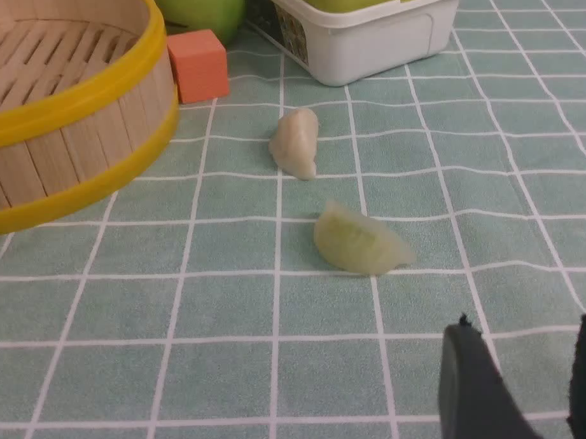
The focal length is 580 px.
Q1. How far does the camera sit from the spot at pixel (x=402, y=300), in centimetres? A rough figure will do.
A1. 28cm from the camera.

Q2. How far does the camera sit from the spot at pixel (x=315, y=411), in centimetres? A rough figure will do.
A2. 24cm from the camera.

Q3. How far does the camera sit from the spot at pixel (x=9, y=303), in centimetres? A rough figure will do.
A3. 29cm from the camera.

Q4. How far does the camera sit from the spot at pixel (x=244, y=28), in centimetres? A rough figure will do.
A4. 51cm from the camera.

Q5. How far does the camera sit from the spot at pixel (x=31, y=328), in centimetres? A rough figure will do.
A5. 27cm from the camera.

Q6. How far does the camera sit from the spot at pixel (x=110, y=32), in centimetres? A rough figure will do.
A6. 44cm from the camera.

